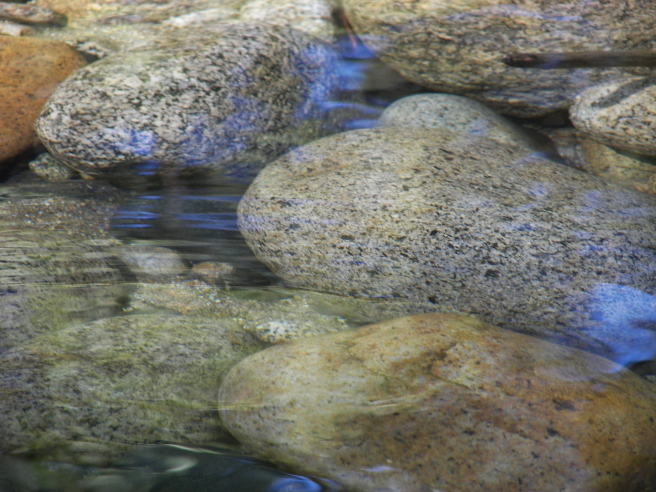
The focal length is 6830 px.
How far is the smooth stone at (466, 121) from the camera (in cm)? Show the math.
Endpoints: (379, 117), (533, 143)
Actual size ≈ 14.4 cm
Size in pixels = sqrt((533 - 379)^2 + (143 - 117)^2) = 156 px
Depth = focal length * actual size / size in pixels = 6830 * 14.4 / 156 = 630.5 cm
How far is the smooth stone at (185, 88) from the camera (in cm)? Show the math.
Endpoints: (36, 128), (336, 78)
Actual size ≈ 28.1 cm
Size in pixels = sqrt((336 - 36)^2 + (128 - 78)^2) = 304 px
Depth = focal length * actual size / size in pixels = 6830 * 28.1 / 304 = 631.3 cm
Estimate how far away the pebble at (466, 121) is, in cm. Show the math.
Endpoints: (378, 119), (535, 145)
Actual size ≈ 14.6 cm
Size in pixels = sqrt((535 - 378)^2 + (145 - 119)^2) = 159 px
Depth = focal length * actual size / size in pixels = 6830 * 14.6 / 159 = 627.2 cm
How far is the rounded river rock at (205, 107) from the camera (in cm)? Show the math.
Endpoints: (35, 127), (336, 74)
Actual size ≈ 28.2 cm
Size in pixels = sqrt((336 - 35)^2 + (127 - 74)^2) = 306 px
Depth = focal length * actual size / size in pixels = 6830 * 28.2 / 306 = 629.4 cm
